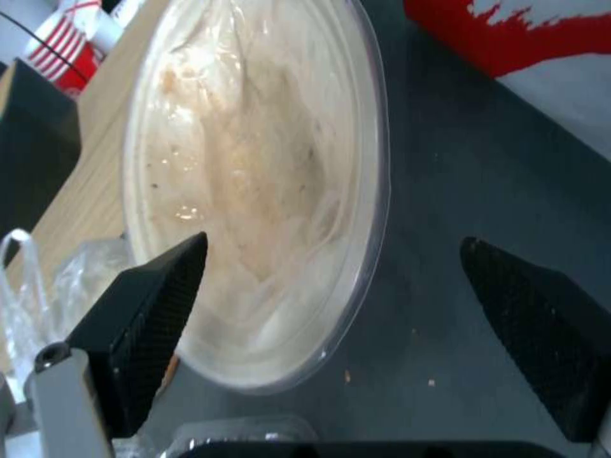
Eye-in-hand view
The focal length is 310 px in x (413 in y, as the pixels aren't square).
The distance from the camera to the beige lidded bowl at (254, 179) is 8 inches.
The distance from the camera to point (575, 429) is 3 inches.
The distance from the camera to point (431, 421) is 5 inches.
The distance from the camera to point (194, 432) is 7 inches.
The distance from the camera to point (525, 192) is 6 inches.
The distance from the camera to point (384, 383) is 6 inches.
